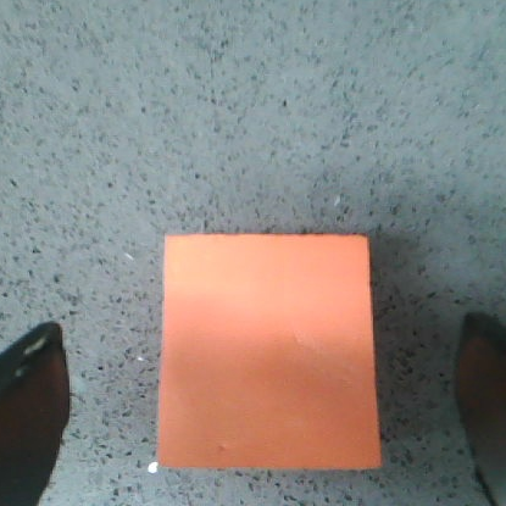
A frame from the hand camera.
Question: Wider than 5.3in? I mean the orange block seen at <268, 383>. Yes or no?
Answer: no

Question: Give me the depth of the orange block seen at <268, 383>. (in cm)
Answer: 16.2cm

